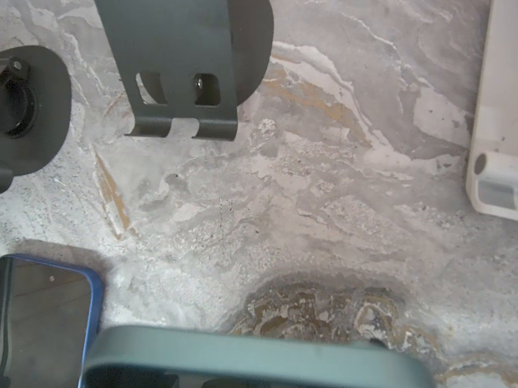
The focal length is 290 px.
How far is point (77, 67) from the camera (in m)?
0.187
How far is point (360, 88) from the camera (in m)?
0.153
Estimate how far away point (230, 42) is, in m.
0.124
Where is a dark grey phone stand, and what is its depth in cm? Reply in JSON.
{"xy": [185, 15], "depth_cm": 12.0}
